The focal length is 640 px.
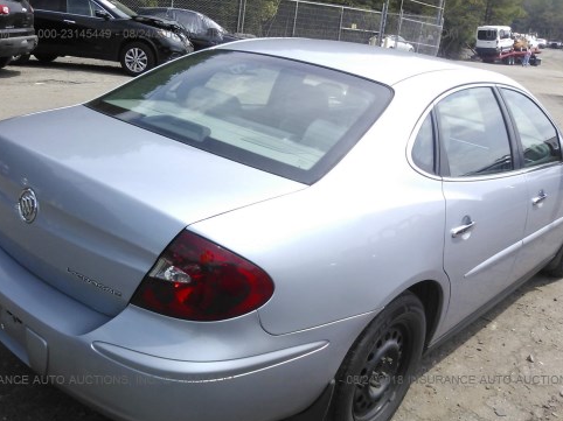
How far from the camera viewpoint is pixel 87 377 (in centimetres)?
210

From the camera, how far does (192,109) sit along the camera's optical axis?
3014 millimetres

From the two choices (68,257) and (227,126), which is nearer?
(68,257)

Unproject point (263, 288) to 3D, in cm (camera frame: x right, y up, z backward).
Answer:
(-6, -25, -206)

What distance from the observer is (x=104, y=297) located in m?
2.16

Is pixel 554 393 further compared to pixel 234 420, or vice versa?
pixel 554 393

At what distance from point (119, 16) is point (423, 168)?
11.9 metres

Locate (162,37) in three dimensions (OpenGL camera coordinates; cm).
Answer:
(-244, 355, -1316)

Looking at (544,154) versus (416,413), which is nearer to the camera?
(416,413)

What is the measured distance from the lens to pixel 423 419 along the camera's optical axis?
3141 millimetres

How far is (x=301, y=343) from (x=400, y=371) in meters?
0.94

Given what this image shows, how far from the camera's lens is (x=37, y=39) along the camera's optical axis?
1239 centimetres

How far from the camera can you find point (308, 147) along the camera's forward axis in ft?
8.73

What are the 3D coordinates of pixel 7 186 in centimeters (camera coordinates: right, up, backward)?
(-108, 10, -248)

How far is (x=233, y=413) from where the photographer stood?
2121 millimetres

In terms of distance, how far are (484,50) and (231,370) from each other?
53.8m

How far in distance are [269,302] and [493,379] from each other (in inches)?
81.0

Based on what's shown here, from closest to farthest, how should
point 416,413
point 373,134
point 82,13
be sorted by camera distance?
point 373,134, point 416,413, point 82,13

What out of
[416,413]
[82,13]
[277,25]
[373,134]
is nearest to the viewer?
[373,134]

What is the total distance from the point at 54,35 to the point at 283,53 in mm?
11358

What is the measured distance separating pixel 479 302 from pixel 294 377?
162 cm

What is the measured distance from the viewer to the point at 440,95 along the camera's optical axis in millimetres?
3114

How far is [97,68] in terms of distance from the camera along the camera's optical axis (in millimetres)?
14202
